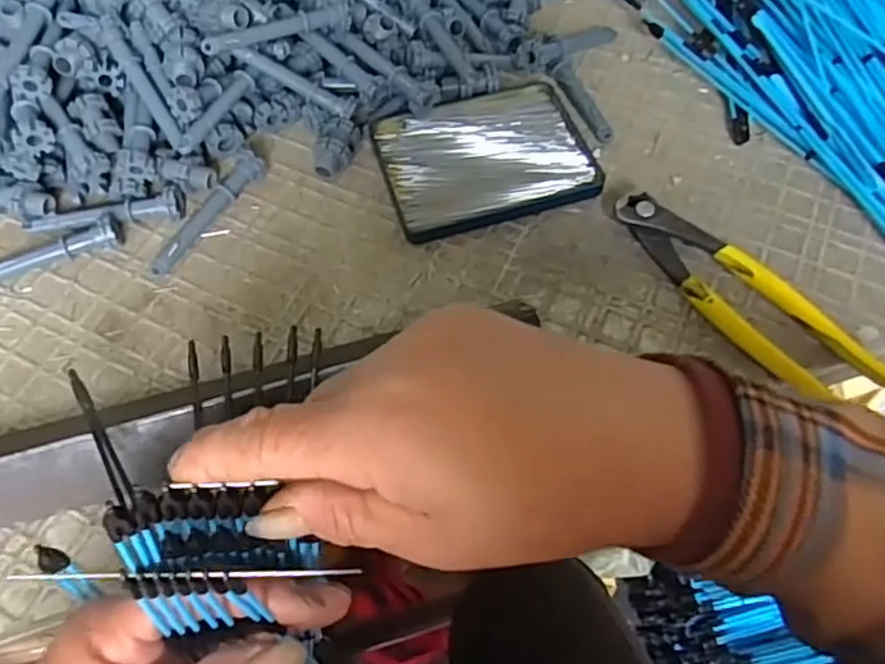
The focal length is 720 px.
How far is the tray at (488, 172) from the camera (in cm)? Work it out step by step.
Endpoints: (386, 188), (583, 137)
Real size ≈ 13.0 cm
Size in pixels = √((583 − 386)² + (188 − 137)²) = 203 px
Distance = focal length × real size ÷ size in pixels = 720 × 13.0 ÷ 203 = 46.1 cm
